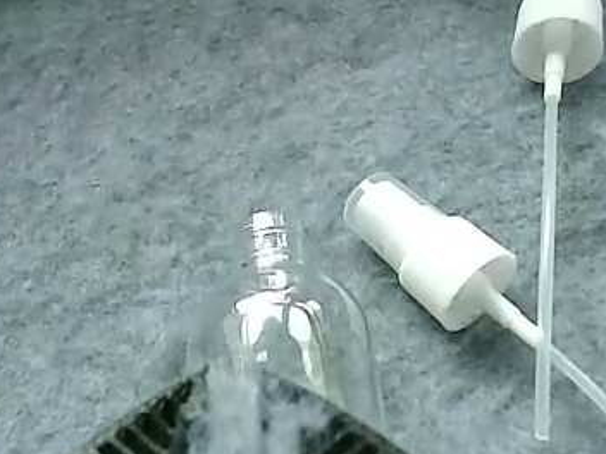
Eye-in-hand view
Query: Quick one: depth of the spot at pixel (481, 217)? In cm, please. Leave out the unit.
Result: 20.2
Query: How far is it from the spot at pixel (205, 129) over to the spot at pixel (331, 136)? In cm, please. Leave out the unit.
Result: 3.9
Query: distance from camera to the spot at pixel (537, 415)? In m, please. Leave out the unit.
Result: 0.165
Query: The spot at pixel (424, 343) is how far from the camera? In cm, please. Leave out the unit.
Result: 18.6
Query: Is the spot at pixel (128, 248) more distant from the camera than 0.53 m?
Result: no
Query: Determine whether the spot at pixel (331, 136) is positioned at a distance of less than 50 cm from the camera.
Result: yes
